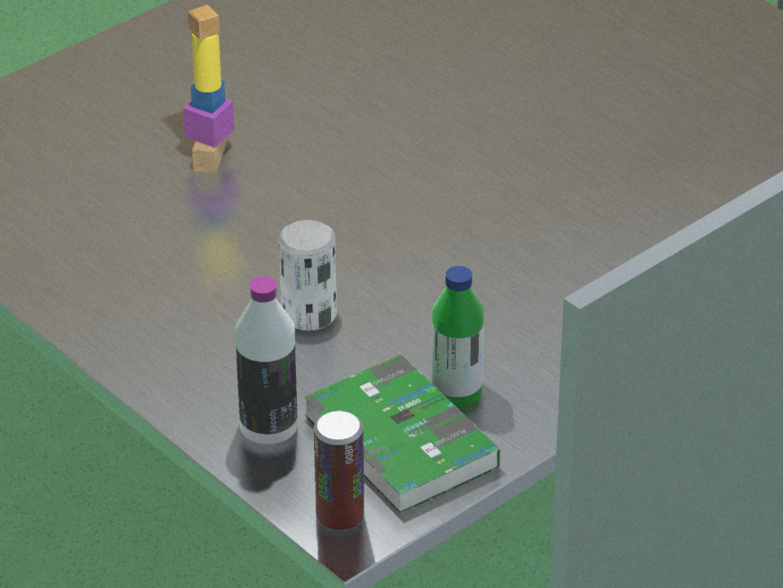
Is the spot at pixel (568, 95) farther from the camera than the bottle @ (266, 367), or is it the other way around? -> Between the spot at pixel (568, 95) and the bottle @ (266, 367), the greater distance from the camera belongs to the spot at pixel (568, 95).
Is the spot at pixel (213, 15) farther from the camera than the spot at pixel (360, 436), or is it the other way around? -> Between the spot at pixel (213, 15) and the spot at pixel (360, 436), the greater distance from the camera belongs to the spot at pixel (213, 15).
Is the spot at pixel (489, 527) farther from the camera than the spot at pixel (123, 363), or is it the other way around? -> Between the spot at pixel (489, 527) and the spot at pixel (123, 363), the greater distance from the camera belongs to the spot at pixel (489, 527).
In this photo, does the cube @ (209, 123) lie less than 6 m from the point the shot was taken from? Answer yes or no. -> Yes
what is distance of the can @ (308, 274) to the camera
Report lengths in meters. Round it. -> The can @ (308, 274) is at a depth of 3.2 m.
